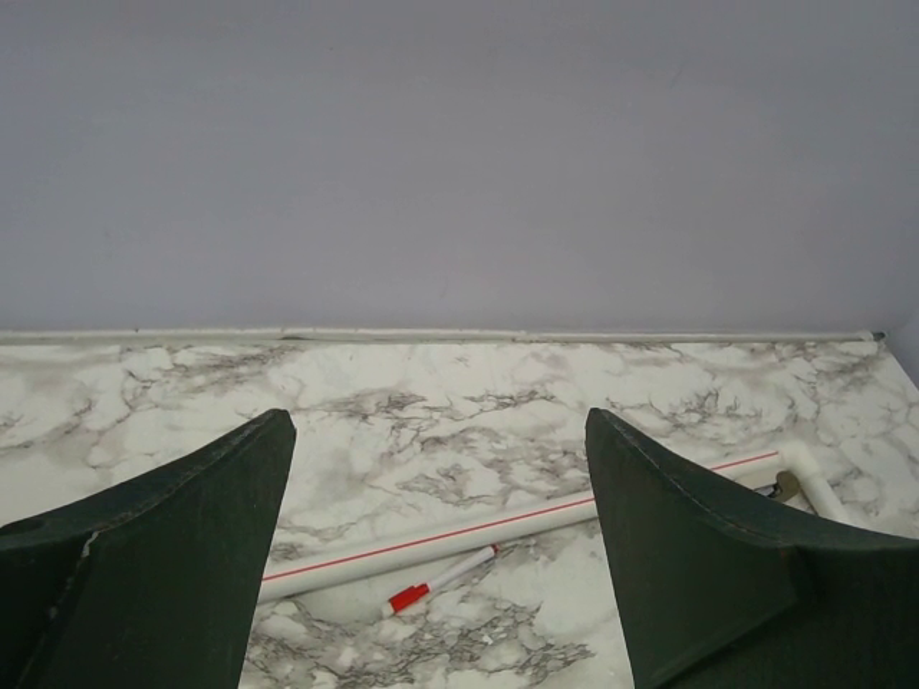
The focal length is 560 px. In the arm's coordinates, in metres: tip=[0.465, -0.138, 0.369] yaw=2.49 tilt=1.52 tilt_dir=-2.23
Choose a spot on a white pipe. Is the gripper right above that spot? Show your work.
White pipe: at (362, 560)
Where the gripper would land: (358, 651)
Offset right in the picture ≈ -0.004 m
Offset up in the picture ≈ 0.068 m
Picture right, in the arm's axes = (cos(yaw), sin(yaw)) = (cos(2.49), sin(2.49)) = (-0.795, 0.606)
Picture up, in the arm's axes = (-sin(yaw), cos(yaw)) = (-0.606, -0.795)
Move = offset right × picture right + offset up × picture up = -0.004 × (-0.795, 0.606) + 0.068 × (-0.606, -0.795) = (-0.038, -0.056) m
Target = tip + move = (0.465, -0.138) + (-0.038, -0.056) = (0.427, -0.194) m
Distance to move = √((-0.038)² + (-0.056)²) = 0.068 m
Lined up (within 0.02 m)? 0.068 ≥ 0.02, so no
